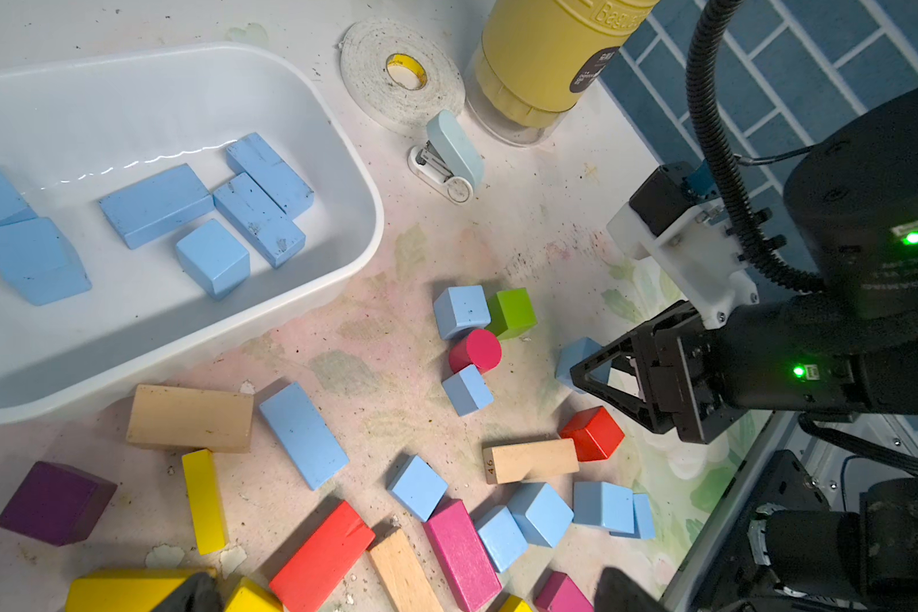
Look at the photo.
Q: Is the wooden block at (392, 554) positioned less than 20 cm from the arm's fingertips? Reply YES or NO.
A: YES
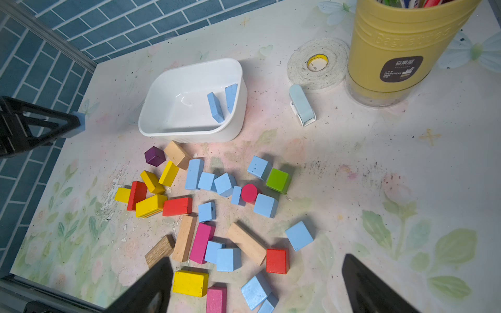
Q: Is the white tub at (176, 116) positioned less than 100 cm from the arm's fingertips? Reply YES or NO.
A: YES
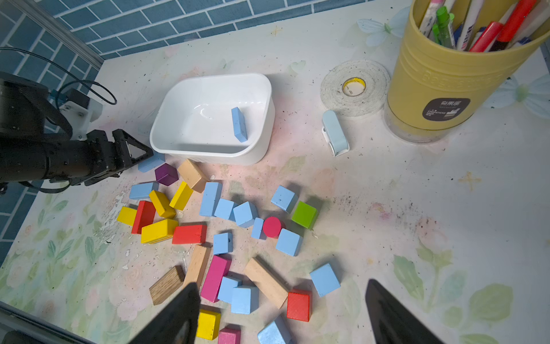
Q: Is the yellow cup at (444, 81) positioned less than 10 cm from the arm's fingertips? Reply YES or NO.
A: NO
